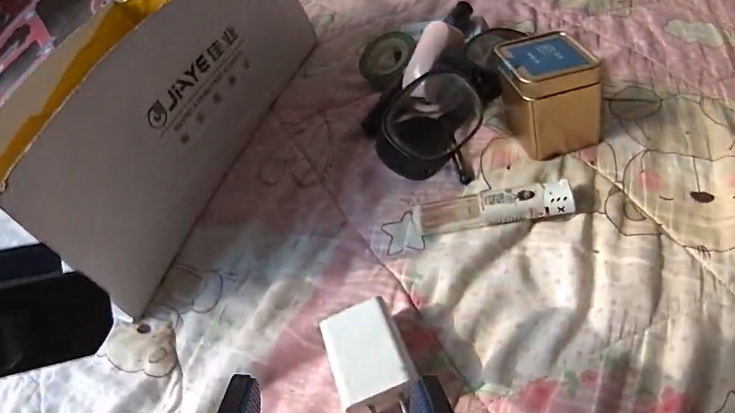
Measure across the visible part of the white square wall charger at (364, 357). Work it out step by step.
Physical span ≈ 4.8 cm
Edges: (343, 310), (390, 412)
Apparent span = √((390 - 343)² + (412 - 310)²) = 112 px
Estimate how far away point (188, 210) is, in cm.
29.8
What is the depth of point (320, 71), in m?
0.366
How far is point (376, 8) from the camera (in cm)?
40.5
